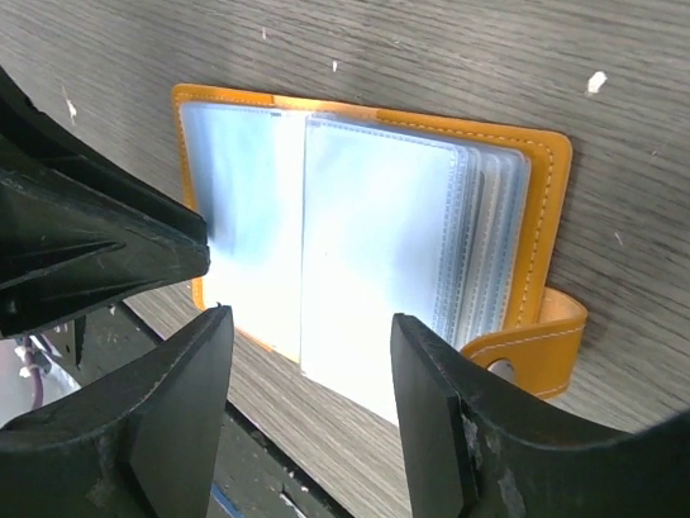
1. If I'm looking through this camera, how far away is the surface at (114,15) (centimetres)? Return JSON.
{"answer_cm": 25.1}
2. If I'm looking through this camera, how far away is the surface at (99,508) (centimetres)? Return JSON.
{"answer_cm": 6.1}
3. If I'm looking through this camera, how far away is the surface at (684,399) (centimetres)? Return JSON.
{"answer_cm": 13.7}
